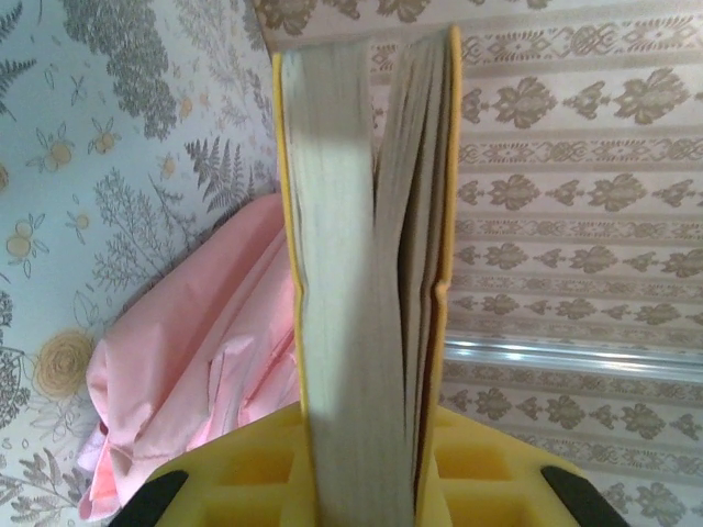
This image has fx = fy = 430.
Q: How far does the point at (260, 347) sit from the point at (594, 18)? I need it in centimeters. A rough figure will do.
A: Estimated: 46 cm.
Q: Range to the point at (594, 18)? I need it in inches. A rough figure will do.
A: Its depth is about 17 in.
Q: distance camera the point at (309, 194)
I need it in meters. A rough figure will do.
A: The point at (309, 194) sits about 0.05 m away.
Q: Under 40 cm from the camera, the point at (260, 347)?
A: yes
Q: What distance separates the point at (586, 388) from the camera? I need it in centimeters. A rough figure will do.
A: That's 86 cm.
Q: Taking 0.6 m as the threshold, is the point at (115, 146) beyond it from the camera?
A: no
